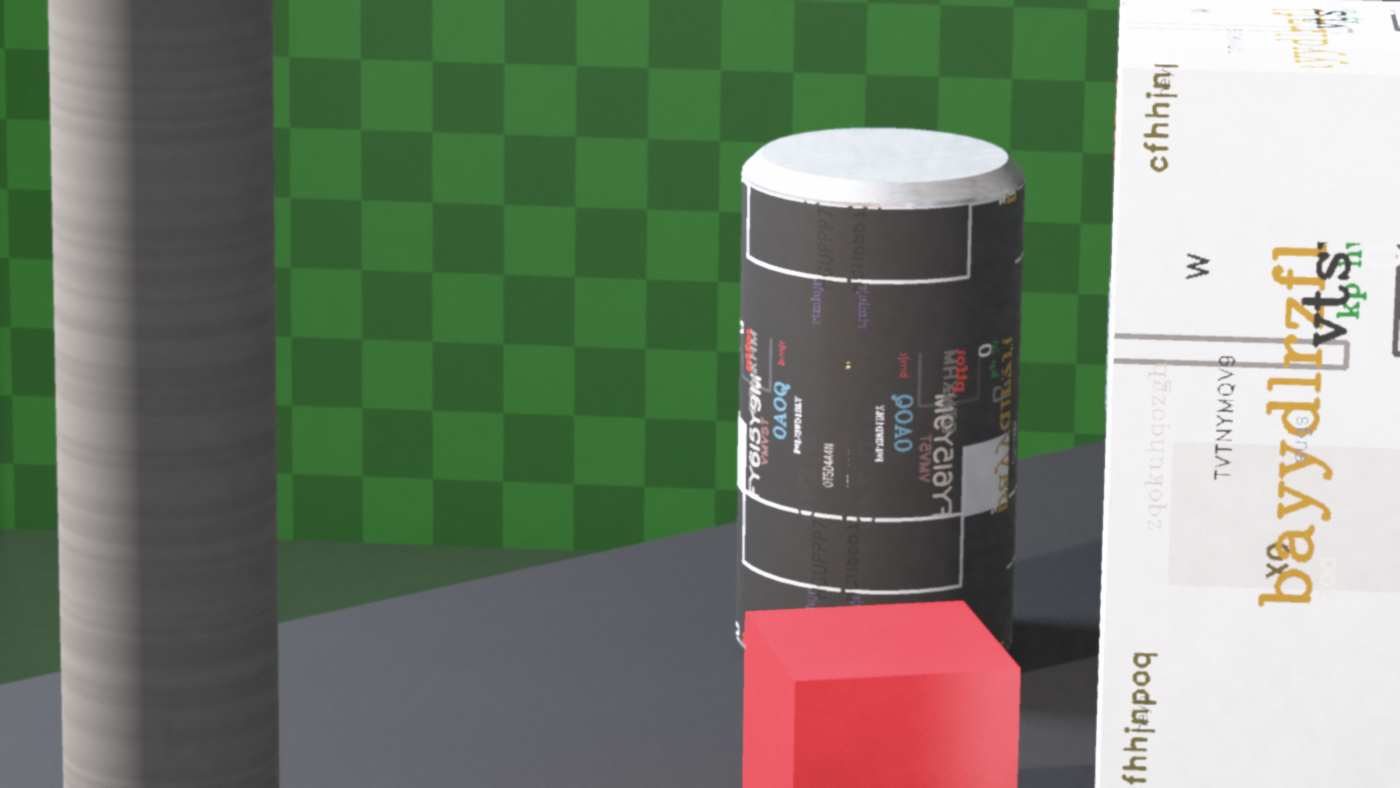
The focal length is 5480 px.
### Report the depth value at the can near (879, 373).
Around 1.26 metres

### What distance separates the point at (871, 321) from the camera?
Around 1.26 metres

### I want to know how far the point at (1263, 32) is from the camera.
Around 1.09 metres

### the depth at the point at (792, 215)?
Around 1.26 metres

